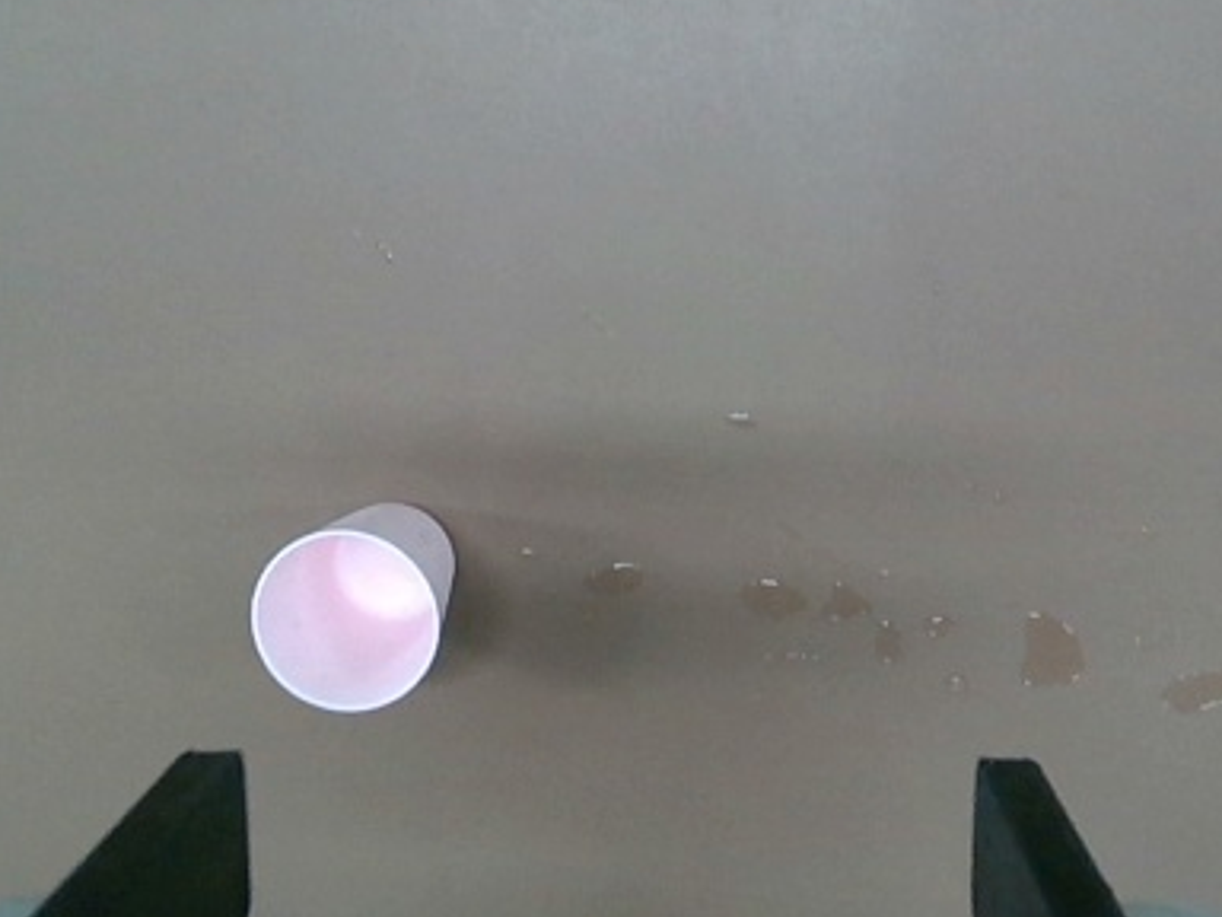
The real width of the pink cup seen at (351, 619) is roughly 8.4 cm.
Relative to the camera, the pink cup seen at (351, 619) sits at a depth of 56.1 cm.
